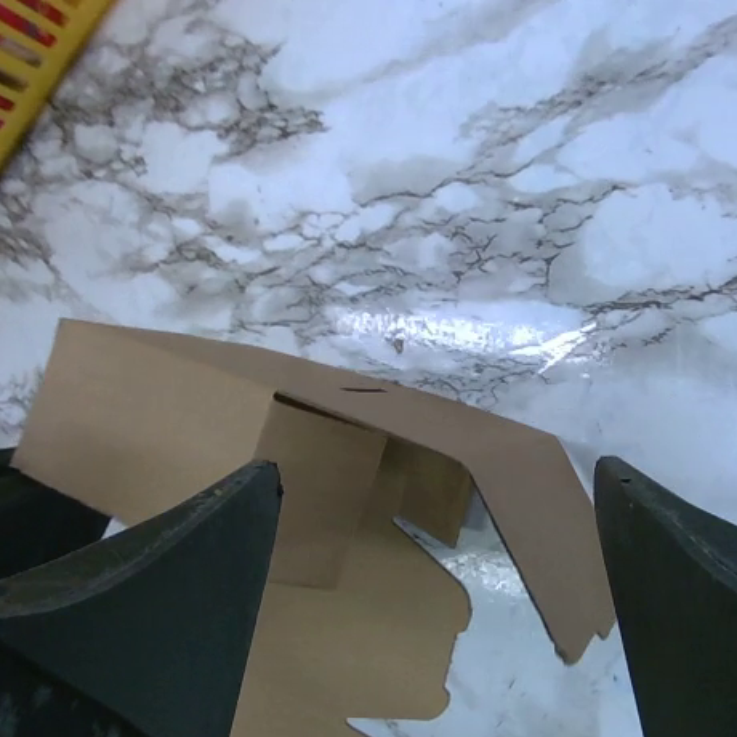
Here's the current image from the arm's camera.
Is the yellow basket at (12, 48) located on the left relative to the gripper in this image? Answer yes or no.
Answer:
Yes
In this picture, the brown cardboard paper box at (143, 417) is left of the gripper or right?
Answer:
Left
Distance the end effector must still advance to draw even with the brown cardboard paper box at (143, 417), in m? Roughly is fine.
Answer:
0.05 meters
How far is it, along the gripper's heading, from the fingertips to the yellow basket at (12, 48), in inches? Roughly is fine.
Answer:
12 inches
